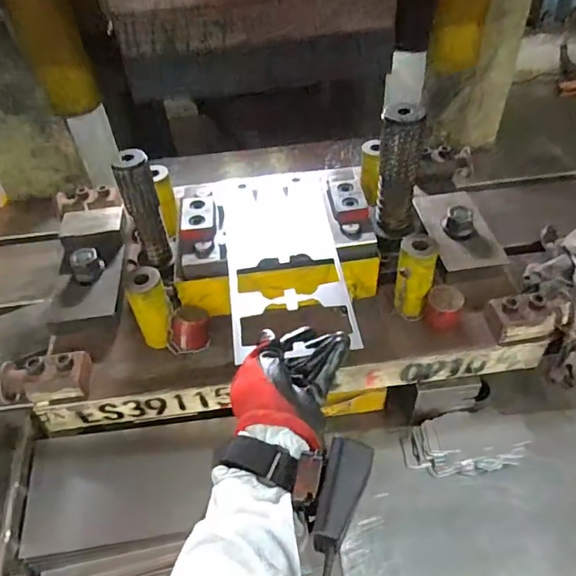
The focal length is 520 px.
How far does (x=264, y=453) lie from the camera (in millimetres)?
359

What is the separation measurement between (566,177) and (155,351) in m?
0.89

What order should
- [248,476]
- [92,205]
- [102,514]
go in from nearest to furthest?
[248,476] → [102,514] → [92,205]

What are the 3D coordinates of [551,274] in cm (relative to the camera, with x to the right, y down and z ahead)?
(40.6, -2.1, 79.5)

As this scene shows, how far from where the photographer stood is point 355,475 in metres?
0.35

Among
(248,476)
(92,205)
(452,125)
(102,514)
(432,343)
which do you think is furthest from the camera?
(452,125)

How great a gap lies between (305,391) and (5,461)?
323 mm

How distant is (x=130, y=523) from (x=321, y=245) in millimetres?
366

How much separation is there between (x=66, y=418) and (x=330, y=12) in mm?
487

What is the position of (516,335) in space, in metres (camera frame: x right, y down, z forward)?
(0.250, 0.052, 0.566)

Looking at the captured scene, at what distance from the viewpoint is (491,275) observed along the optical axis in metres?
0.65

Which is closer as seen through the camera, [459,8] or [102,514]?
[459,8]

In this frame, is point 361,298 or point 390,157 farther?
point 361,298

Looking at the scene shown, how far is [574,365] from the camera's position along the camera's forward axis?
69.1 centimetres

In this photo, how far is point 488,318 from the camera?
1.945 feet

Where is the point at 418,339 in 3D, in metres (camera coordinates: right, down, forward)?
(0.154, 0.061, 0.609)

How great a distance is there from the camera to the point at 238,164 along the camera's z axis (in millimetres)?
1486

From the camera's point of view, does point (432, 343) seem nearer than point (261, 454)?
No

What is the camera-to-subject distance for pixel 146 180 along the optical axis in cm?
56.5

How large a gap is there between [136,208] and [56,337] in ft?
0.62

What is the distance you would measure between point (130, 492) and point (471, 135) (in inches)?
37.46

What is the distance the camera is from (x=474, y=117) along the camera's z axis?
107.8cm

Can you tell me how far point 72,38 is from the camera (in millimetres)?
363
